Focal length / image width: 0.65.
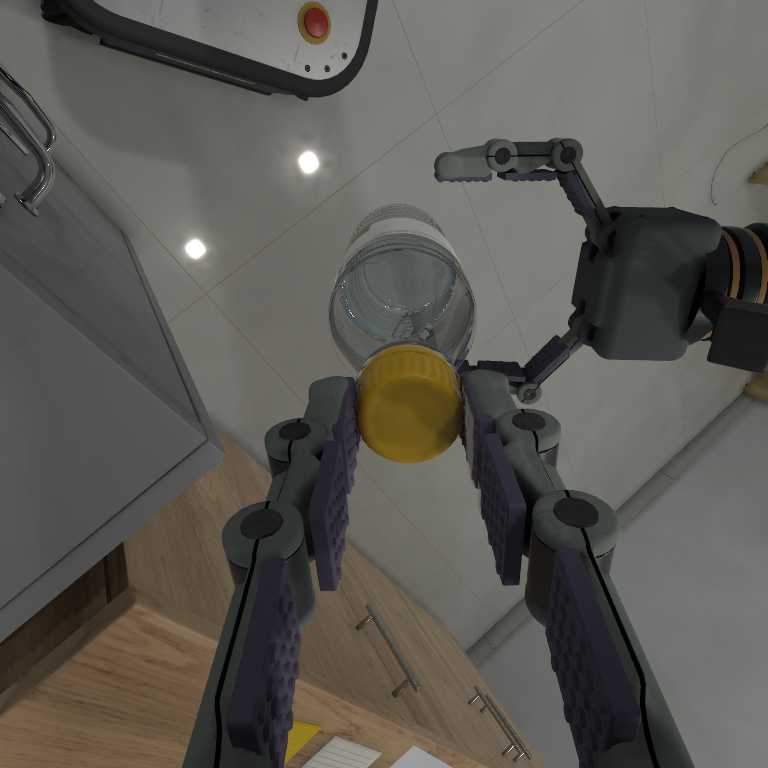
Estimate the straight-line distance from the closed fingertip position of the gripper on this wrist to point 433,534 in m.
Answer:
1.723

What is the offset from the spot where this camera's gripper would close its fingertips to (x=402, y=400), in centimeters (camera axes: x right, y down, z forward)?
(-0.2, -1.1, 0.1)

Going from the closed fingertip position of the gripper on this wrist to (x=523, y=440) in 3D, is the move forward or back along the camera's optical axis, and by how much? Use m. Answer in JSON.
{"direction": "back", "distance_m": 0.024}

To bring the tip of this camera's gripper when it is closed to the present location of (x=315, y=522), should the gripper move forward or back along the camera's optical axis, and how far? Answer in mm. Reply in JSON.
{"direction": "back", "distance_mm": 40}

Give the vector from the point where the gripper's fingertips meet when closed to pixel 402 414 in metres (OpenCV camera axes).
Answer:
(-0.002, -0.007, 0.003)

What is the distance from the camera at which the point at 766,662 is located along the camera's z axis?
6.023ft

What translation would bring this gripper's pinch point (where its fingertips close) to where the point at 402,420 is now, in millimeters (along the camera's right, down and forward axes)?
(-2, -5, 4)

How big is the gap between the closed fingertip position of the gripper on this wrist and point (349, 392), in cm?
2.1

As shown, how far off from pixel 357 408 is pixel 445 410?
25mm

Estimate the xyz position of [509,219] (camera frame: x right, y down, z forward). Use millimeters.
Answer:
(324, -425, 1316)

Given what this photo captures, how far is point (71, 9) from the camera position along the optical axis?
576 millimetres

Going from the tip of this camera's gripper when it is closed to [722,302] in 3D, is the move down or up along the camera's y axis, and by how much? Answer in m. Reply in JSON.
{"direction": "up", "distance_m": 0.053}

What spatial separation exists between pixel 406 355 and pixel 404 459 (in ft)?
0.100

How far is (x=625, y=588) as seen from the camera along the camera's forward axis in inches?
86.16

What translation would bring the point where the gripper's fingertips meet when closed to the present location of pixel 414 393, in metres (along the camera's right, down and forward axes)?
(0.001, -0.012, 0.000)

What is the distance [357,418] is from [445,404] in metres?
0.025

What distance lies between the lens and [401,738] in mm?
692

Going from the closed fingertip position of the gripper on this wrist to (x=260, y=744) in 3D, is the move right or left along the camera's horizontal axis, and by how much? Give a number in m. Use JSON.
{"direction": "left", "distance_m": 0.023}

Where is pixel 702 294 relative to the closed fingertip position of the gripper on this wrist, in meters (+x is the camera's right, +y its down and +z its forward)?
(0.155, -0.061, 0.121)

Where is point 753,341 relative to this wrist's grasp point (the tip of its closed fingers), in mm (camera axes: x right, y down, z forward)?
(140, -32, 63)
